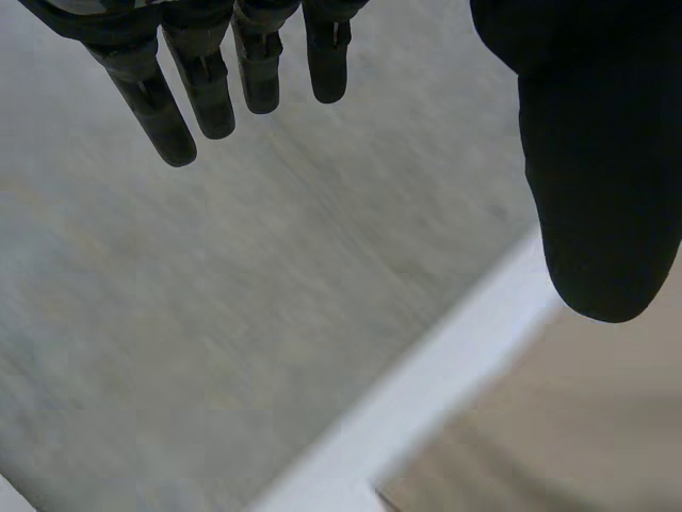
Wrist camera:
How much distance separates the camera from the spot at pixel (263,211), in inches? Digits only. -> 24.8
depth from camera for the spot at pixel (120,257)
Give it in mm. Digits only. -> 592
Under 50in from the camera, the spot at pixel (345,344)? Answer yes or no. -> Yes.
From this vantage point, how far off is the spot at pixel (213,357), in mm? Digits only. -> 604
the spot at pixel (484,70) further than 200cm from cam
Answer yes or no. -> No.
